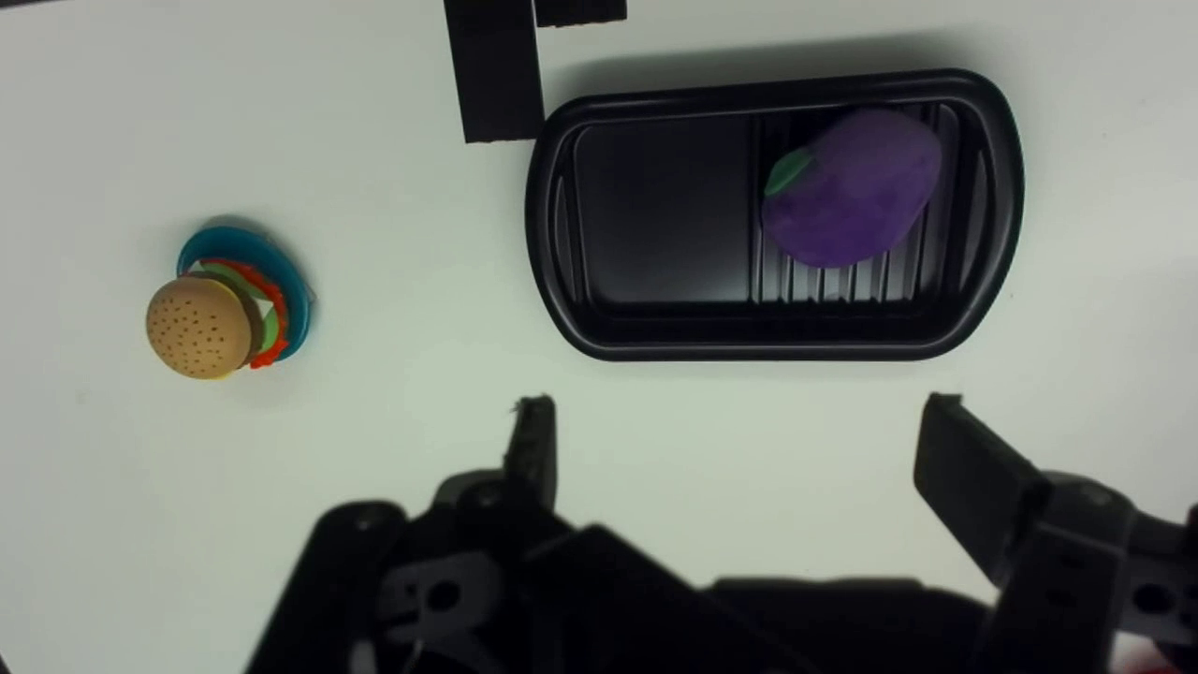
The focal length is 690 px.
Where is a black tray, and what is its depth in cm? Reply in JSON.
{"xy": [654, 352], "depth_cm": 41.8}
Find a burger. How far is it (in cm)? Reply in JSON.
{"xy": [209, 324], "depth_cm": 42.6}
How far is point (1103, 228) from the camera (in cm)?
37.7
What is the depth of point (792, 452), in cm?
46.6
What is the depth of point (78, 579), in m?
0.641
